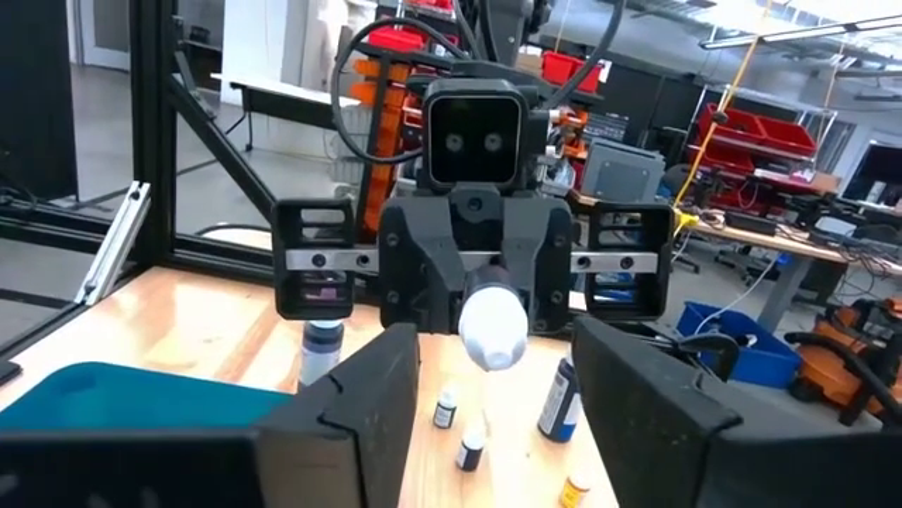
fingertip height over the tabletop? 23.6 cm
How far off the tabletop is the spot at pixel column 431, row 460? 0.0 cm
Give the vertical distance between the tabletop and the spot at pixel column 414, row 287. 20.8 cm
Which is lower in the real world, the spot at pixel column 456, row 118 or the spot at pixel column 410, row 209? the spot at pixel column 410, row 209
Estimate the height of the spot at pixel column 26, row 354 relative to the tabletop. 0.0 cm
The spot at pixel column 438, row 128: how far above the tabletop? 27.0 cm
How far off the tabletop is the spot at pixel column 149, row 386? 5.4 cm
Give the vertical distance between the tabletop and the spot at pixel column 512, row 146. 27.0 cm
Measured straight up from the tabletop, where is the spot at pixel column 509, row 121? 28.0 cm
